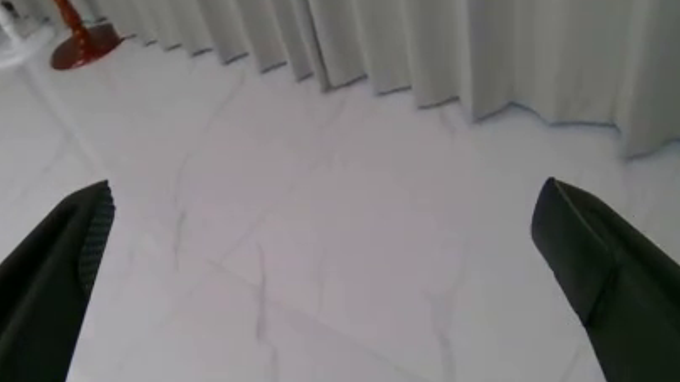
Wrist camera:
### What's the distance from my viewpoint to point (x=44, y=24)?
3.01 m

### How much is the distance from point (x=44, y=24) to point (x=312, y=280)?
2.65 m

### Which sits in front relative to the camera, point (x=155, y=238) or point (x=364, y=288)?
Point (x=364, y=288)

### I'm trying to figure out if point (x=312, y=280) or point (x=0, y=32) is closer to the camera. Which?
Point (x=312, y=280)

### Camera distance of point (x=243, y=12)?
1.84 m

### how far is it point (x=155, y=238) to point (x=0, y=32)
2.48 m

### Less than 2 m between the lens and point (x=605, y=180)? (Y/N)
Y

